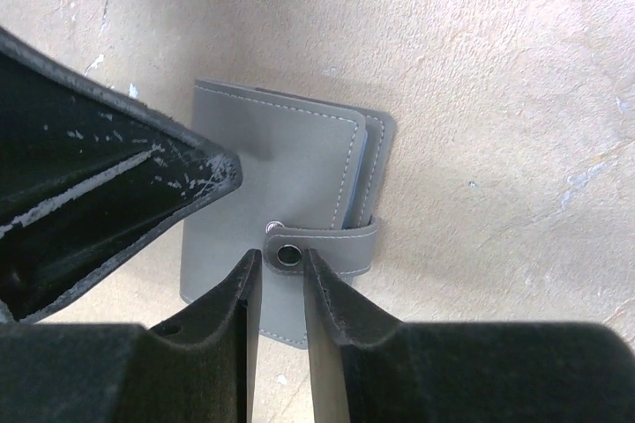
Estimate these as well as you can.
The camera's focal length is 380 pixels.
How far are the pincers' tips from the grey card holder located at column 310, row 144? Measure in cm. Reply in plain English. From the end effector fingertips to the grey card holder located at column 310, row 144 it is 4.4 centimeters.
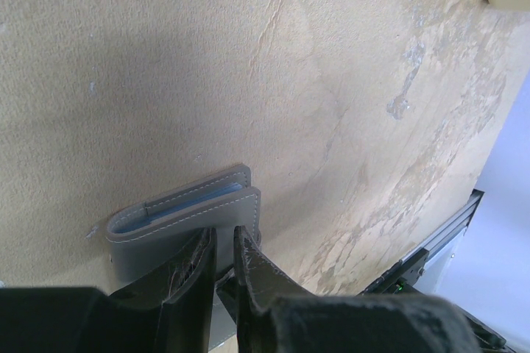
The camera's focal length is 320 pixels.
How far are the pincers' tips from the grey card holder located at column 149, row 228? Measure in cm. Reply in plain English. From the end effector fingertips to the grey card holder located at column 149, row 228 it is 3.5 centimeters.
